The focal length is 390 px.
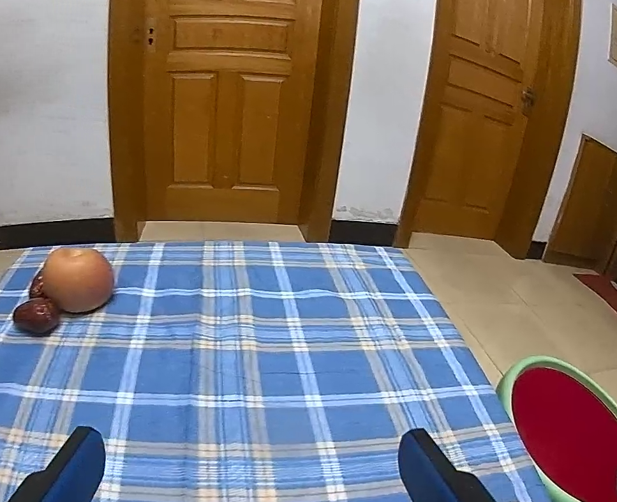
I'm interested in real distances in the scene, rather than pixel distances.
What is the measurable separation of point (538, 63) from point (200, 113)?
1926 millimetres

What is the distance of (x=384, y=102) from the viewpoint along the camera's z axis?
162.0 centimetres

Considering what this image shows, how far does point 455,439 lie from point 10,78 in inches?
71.02

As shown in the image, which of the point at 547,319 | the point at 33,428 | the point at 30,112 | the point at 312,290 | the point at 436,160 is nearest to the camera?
the point at 33,428

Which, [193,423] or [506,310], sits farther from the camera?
[506,310]

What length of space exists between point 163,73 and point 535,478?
6.033 feet

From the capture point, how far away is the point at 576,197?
207.9 cm

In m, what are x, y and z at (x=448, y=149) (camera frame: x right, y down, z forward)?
(0.772, -0.573, 2.018)

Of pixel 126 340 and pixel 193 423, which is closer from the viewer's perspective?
pixel 193 423

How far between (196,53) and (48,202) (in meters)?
0.929

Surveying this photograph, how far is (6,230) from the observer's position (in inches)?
56.56

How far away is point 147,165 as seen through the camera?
173.2cm

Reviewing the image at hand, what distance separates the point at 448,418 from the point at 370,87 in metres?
1.537

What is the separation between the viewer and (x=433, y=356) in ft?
1.196

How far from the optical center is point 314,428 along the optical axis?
271 millimetres

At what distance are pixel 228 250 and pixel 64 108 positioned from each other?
4.328 ft

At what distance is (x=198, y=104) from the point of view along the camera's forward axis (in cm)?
166.5

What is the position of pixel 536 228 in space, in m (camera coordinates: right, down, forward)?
(1.423, -0.200, 2.152)

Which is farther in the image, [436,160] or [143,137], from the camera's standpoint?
[436,160]

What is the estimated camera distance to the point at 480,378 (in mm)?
345

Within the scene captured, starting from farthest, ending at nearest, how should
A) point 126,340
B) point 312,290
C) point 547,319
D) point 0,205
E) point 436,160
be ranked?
1. point 436,160
2. point 547,319
3. point 0,205
4. point 312,290
5. point 126,340

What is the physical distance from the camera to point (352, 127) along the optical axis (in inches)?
64.77

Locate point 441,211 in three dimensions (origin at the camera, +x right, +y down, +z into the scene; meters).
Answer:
(0.771, -0.249, 2.182)
